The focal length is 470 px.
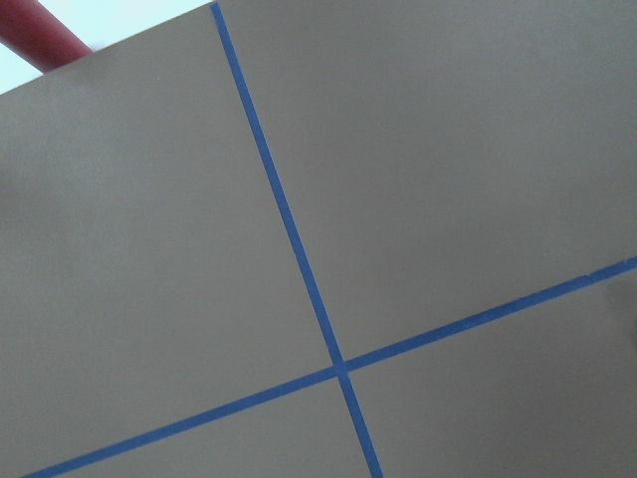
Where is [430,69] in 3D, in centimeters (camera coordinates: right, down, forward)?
(11.0, -17.5, 45.8)

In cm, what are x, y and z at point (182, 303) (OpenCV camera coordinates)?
(-13.3, 5.4, 46.0)

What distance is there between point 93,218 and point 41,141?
109 millimetres

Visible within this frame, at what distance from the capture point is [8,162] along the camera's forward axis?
1.666 ft

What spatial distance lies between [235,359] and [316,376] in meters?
0.079

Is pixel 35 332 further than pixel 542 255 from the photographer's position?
Yes

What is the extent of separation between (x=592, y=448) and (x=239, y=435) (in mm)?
307

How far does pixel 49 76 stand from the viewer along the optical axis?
1.695ft

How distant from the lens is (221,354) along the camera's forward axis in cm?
44.7

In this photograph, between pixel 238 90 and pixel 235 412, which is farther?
pixel 238 90

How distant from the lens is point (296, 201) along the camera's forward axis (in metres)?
0.459

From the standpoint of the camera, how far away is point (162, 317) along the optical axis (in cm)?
46.0

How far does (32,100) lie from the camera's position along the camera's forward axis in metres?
0.515

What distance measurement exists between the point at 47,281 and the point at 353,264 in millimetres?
316

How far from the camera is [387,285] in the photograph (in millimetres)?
435

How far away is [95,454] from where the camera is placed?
448mm

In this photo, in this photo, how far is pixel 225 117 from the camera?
18.93 inches

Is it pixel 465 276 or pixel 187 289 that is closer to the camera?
pixel 465 276

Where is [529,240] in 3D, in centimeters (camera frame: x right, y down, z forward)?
(19.1, -0.7, 42.4)

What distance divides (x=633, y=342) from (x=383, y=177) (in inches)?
10.24

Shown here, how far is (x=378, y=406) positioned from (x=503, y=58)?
34.9 centimetres
